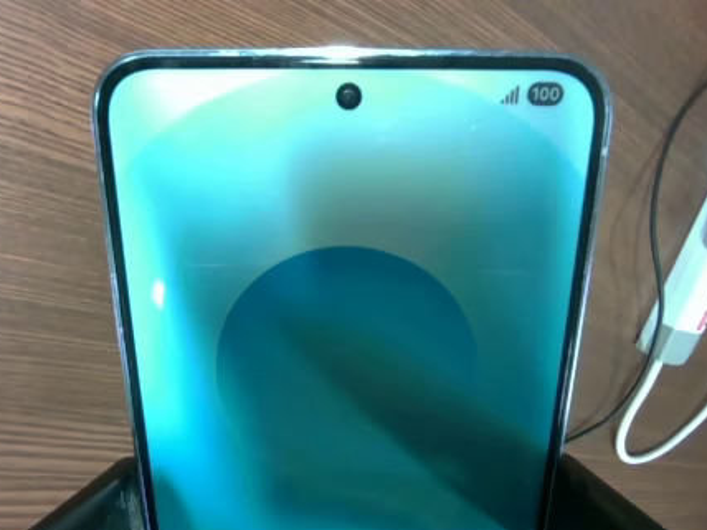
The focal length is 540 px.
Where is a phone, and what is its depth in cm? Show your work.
Position in the image: (351, 189)
Edges: (118, 321), (580, 321)
Apparent size = 580 - 118 = 462 px
Actual size ≈ 7.1 cm
Distance = focal length × actual size / apparent size = 540 × 7.1 / 462 = 8.3 cm
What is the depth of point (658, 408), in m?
0.529
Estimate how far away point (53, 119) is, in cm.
21.7
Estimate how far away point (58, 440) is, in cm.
26.6
